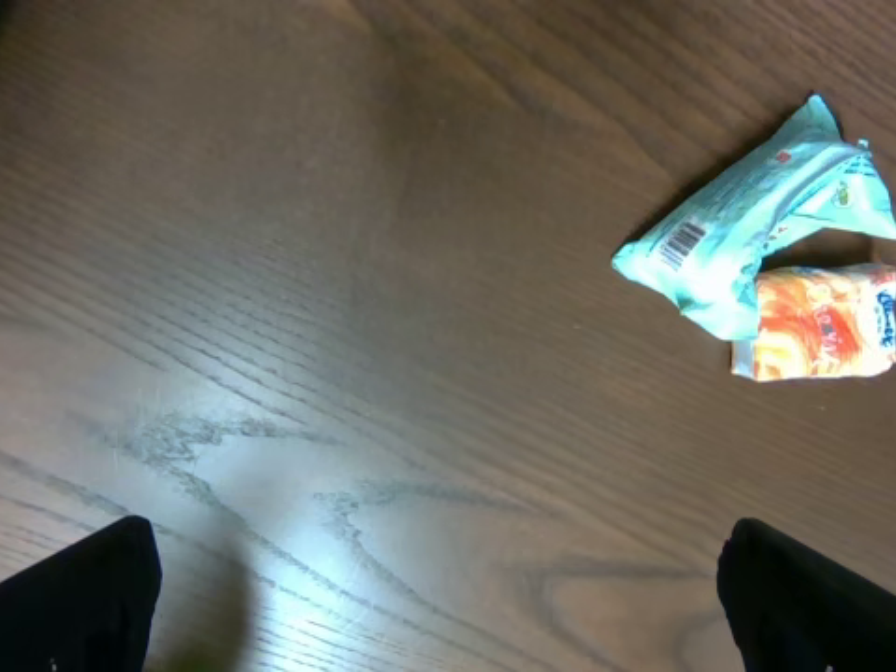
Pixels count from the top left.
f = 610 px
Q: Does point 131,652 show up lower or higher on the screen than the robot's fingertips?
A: Lower.
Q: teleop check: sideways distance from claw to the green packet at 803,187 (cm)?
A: Right 15.9 cm.
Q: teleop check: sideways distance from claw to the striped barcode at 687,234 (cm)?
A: Right 11.5 cm.
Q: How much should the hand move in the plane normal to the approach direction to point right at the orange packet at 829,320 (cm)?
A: Right 18.9 cm, down 4.8 cm.
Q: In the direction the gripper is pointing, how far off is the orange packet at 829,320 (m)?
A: About 0.194 m.
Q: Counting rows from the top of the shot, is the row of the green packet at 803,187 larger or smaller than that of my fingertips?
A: Smaller.
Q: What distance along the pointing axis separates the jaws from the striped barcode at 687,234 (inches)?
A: About 7.9 in.
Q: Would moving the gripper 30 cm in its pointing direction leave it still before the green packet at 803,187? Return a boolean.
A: False
